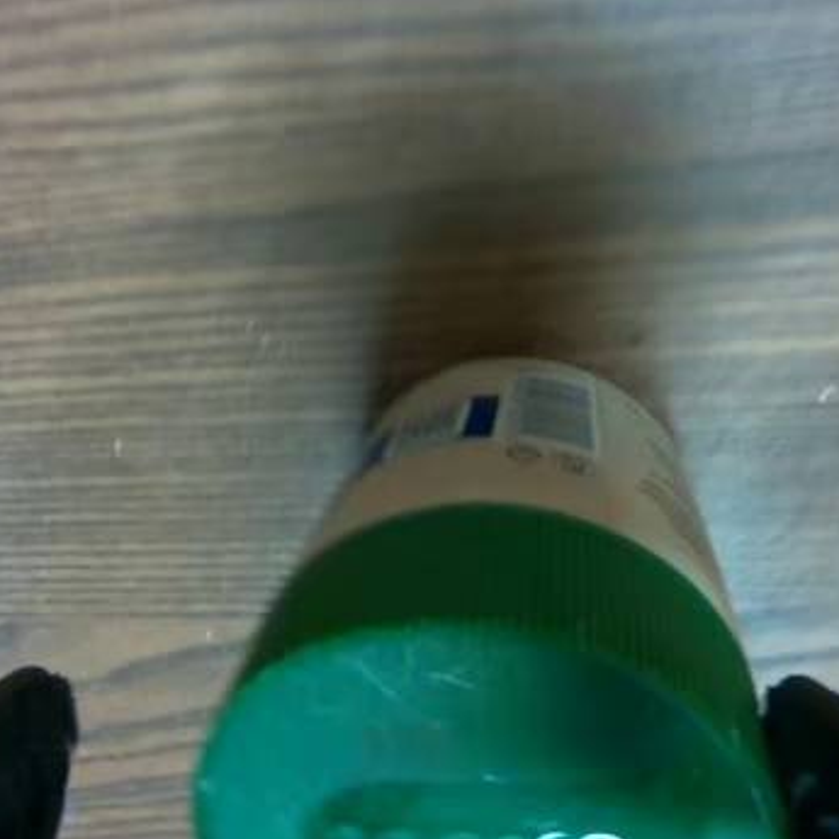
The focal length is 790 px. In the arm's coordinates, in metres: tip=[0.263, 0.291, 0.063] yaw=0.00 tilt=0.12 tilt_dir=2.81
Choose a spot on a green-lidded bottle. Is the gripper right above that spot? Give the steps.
Green-lidded bottle: pixel (492, 716)
Spot straight below the gripper: (431, 714)
Error right in the image ~ 0.007 m
Error up in the image ~ 0.014 m
Image right, in the arm's axes = (cos(yaw), sin(yaw)) = (cos(0.00), sin(0.00)) = (1.000, 0.000)
Image up, in the arm's axes = (-sin(yaw), cos(yaw)) = (0.000, 1.000)
Move = error right * image right + error up * image up = 0.007 * (1.000, 0.000) + 0.014 * (0.000, 1.000) = (0.007, 0.014) m
Target = tip + move = (0.263, 0.291) + (0.007, 0.014) = (0.270, 0.305) m
Length of the move = sqrt(0.007**2 + 0.014**2) = 0.016 m
Lined up (within 0.02 m)? 0.016 < 0.02, so yes
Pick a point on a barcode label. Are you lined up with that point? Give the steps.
Barcode label: pixel (555, 419)
Spot straight below the gripper: (431, 714)
Error right in the image ~ 0.014 m
Error up in the image ~ 0.023 m
Image right, in the arm's axes = (cos(yaw), sin(yaw)) = (cos(0.00), sin(0.00)) = (1.000, 0.000)
Image up, in the arm's axes = (-sin(yaw), cos(yaw)) = (0.000, 1.000)
Move = error right * image right + error up * image up = 0.014 * (1.000, 0.000) + 0.023 * (0.000, 1.000) = (0.014, 0.023) m
Target = tip + move = (0.263, 0.291) + (0.014, 0.023) = (0.277, 0.314) m
Length of the move = sqrt(0.014**2 + 0.023**2) = 0.027 m
Lined up (within 0.02 m)? 0.027 >= 0.02, so no
